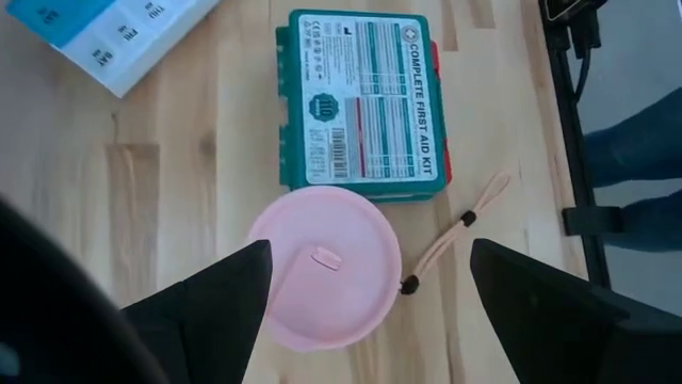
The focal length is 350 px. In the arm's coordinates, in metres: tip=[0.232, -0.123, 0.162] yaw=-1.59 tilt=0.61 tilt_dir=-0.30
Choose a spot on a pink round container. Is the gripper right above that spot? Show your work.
Pink round container: at (335, 286)
Spot straight below the gripper: (332, 266)
Gap right in the picture ≈ 0.001 m
Gap up in the picture ≈ -0.011 m
Picture right, in the arm's axes = (cos(yaw), sin(yaw)) = (cos(-1.59), sin(-1.59)) = (-0.019, -1.000)
Picture up, in the arm's axes = (-sin(yaw), cos(yaw)) = (1.000, -0.019)
Move = gap right × picture right + gap up × picture up = 0.001 × (-0.019, -1.000) + (-0.011) × (1.000, -0.019) = (-0.011, -0.001) m
Target = tip + move = (0.232, -0.123) + (-0.011, -0.001) = (0.221, -0.124) m
Length of the move = √((-0.011)² + (-0.001)²) = 0.011 m
Lined up (within 0.02 m)? 0.011 < 0.02, so yes
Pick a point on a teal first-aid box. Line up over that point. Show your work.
Teal first-aid box: at (363, 142)
Spot straight below the gripper: (332, 266)
Gap right in the picture ≈ 0.026 m
Gap up in the picture ≈ 0.089 m
Picture right, in the arm's axes = (cos(yaw), sin(yaw)) = (cos(-1.59), sin(-1.59)) = (-0.019, -1.000)
Picture up, in the arm's axes = (-sin(yaw), cos(yaw)) = (1.000, -0.019)
Move = gap right × picture right + gap up × picture up = 0.026 × (-0.019, -1.000) + 0.089 × (1.000, -0.019) = (0.089, -0.028) m
Target = tip + move = (0.232, -0.123) + (0.089, -0.028) = (0.321, -0.151) m
Length of the move = √(0.089² + (-0.028)²) = 0.093 m
Already lined up (within 0.02 m)? 0.093 ≥ 0.02, so no
